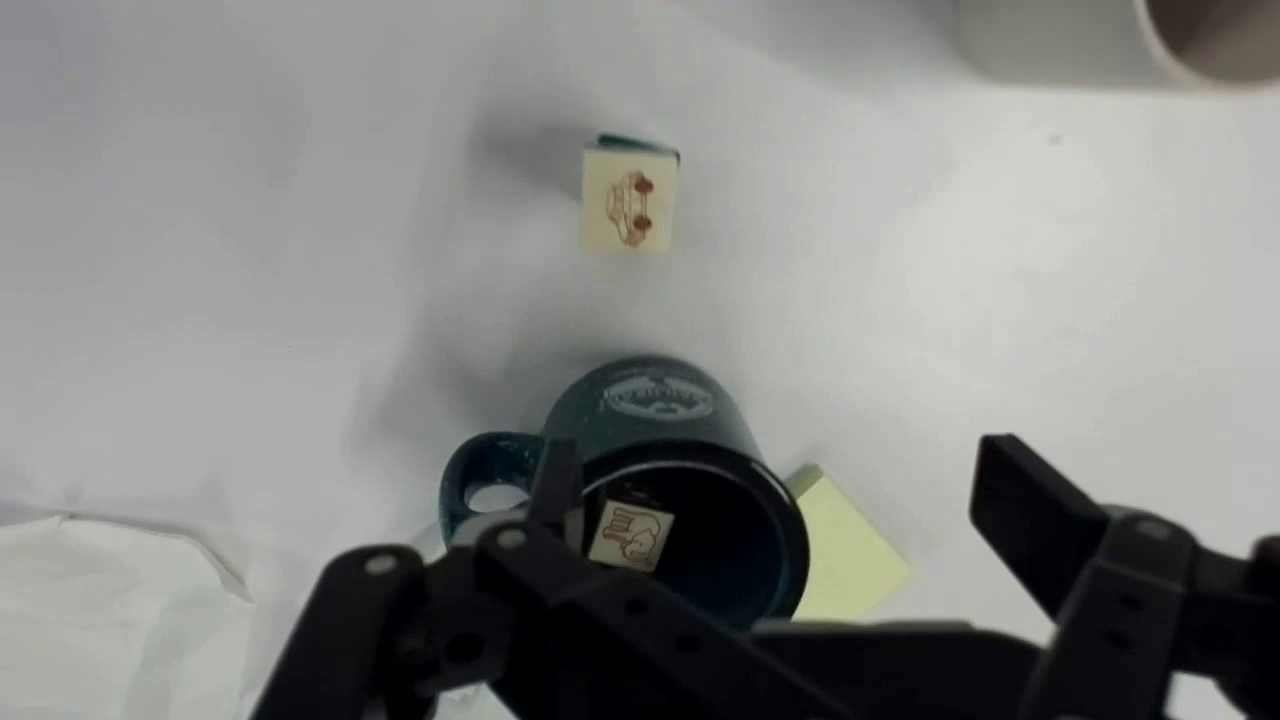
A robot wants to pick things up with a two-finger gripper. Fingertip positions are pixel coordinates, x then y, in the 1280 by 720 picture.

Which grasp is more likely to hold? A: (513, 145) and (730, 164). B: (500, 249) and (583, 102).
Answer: A

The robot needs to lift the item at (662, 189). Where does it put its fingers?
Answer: [[545, 185], [697, 187]]

